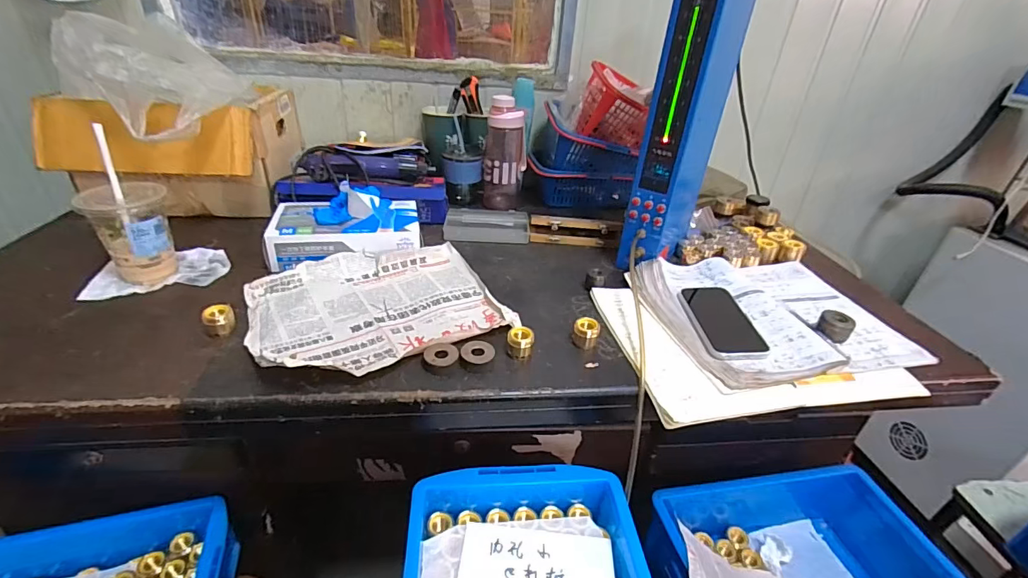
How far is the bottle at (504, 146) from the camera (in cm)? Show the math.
Endpoints: (507, 95), (503, 210)
Real size ≈ 23.2 cm
Apparent size = √((507 - 503)² + (210 - 95)²) = 115 px
Focal length ≈ 460 px
Depth = focal length × real size / apparent size = 460 × 23.2 / 115 = 92.8 cm
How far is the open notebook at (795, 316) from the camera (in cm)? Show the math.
Endpoints: (637, 267), (937, 362)
Real size ≈ 45.4 cm
Apparent size = √((937 - 637)² + (362 - 267)²) = 315 px
Depth = focal length × real size / apparent size = 460 × 45.4 / 315 = 66.3 cm
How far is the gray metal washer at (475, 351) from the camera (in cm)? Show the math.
Endpoints: (460, 352), (495, 352)
Real size ≈ 4.2 cm
Apparent size = 495 - 460 = 35 px
Depth = focal length × real size / apparent size = 460 × 4.2 / 35 = 55.2 cm
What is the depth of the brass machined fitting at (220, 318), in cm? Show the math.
Endpoints: (200, 319), (235, 319)
Real size ≈ 4.3 cm
Apparent size = 235 - 200 = 35 px
Depth = focal length × real size / apparent size = 460 × 4.3 / 35 = 56.5 cm
